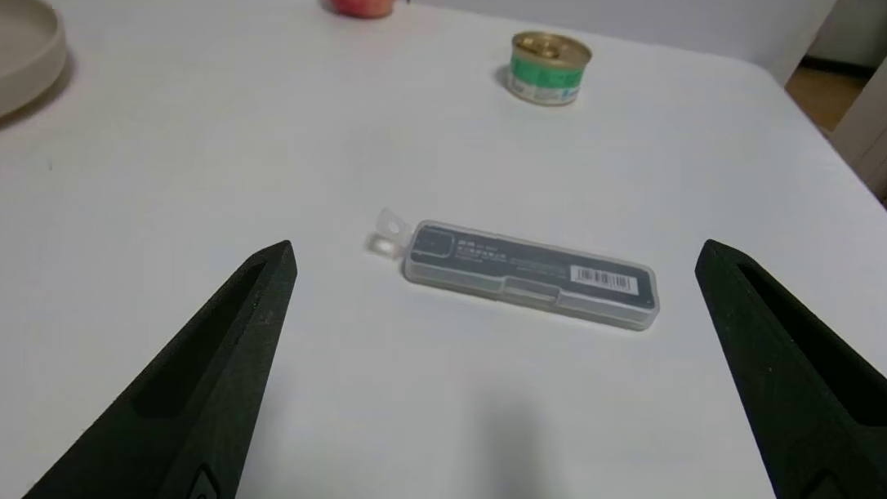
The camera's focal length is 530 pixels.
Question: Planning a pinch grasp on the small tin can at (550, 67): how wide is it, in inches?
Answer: 2

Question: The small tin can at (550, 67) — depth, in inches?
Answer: 17

